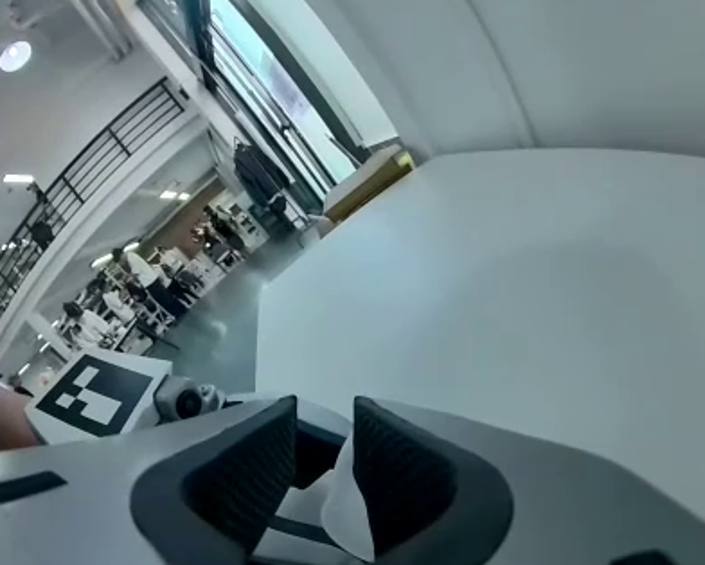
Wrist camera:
* **the spot at pixel (391, 283) vs the spot at pixel (459, 358) nearer:** the spot at pixel (459, 358)
* **straight-line distance the spot at pixel (391, 283) to the spot at pixel (416, 110):** 505 mm
* **Euclidean the spot at pixel (139, 337)–the spot at pixel (333, 315):** 4787 mm
* **the spot at pixel (153, 402) depth:** 130 mm
* **depth reading for the spot at pixel (333, 315):** 423 mm
